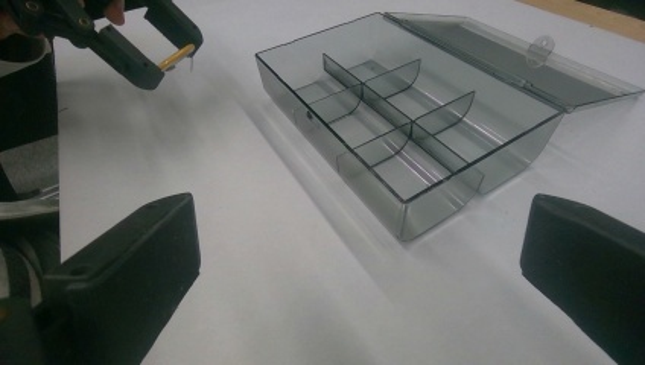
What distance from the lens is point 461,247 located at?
7.41 inches

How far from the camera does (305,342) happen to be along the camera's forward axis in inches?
6.32

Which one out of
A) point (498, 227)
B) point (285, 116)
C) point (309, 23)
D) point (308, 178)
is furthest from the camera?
point (309, 23)

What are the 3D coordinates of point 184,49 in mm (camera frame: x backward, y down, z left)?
(-232, -94, 97)

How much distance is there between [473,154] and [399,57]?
12.1 centimetres

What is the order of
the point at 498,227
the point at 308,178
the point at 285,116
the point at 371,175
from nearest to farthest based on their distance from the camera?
the point at 371,175 → the point at 498,227 → the point at 308,178 → the point at 285,116

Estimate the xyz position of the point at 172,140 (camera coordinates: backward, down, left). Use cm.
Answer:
(-27.0, -3.4, 12.2)

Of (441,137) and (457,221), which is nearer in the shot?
(457,221)

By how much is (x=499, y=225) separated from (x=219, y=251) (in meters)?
0.168

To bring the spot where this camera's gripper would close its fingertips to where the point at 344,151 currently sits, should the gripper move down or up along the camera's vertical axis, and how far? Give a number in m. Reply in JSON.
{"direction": "up", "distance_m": 0.024}

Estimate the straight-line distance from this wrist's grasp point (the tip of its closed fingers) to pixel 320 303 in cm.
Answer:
8.4

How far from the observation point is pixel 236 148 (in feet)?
0.849

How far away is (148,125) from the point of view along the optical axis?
0.287 meters

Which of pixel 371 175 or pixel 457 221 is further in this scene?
pixel 457 221

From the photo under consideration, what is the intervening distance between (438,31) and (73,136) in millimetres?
372

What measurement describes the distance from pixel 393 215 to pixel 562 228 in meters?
0.103

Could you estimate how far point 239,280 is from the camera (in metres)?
0.185

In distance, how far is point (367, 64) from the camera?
0.319 metres

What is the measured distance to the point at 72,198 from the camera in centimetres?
23.6

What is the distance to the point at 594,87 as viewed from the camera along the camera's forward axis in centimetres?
27.5

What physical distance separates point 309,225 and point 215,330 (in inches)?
3.05

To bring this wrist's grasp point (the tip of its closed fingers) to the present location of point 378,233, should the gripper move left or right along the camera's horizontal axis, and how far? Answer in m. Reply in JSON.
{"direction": "right", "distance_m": 0.025}

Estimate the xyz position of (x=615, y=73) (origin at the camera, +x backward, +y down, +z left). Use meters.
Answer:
(-0.285, -0.094, -0.254)

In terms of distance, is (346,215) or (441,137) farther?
(441,137)

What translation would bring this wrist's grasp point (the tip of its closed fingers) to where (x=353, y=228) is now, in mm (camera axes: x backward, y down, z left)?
(-89, 22, -10)

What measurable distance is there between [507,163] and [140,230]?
0.195m

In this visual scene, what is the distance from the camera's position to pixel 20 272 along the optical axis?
0.845 feet
